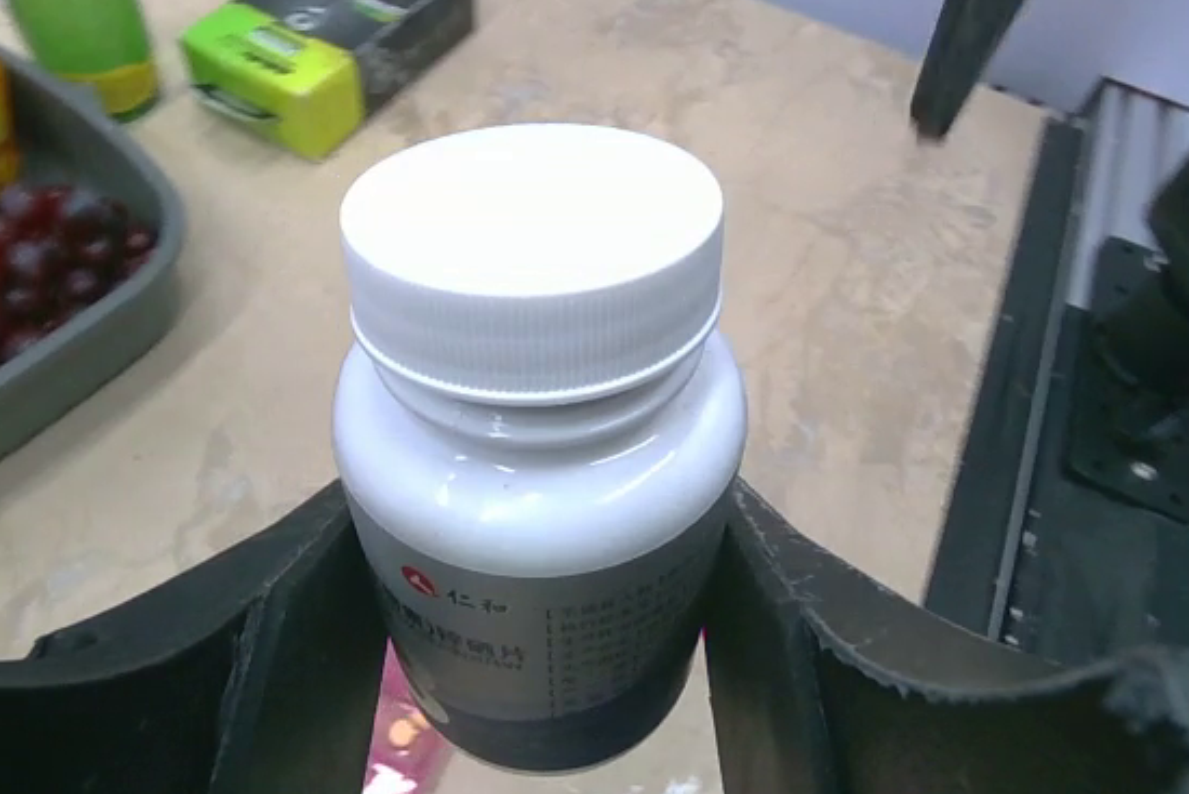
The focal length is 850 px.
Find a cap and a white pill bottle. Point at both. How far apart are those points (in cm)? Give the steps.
Cap: pixel (535, 262), depth ≈ 7.5 cm
White pill bottle: pixel (541, 407), depth ≈ 8.0 cm
Offset in the image plane ≈ 1.3 cm
Depth offset = 8.0 − 7.5 = 0.5 cm
Straight-line distance = √(offset in the image plane² + depth offset²) = √(1.3² + 0.5²) = 1.4 cm
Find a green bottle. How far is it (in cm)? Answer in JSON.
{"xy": [74, 7], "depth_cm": 46.8}
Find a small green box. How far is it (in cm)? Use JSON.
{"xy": [301, 57], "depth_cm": 50.3}
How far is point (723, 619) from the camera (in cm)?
11.3
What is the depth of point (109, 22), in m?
0.484
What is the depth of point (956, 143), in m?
0.612
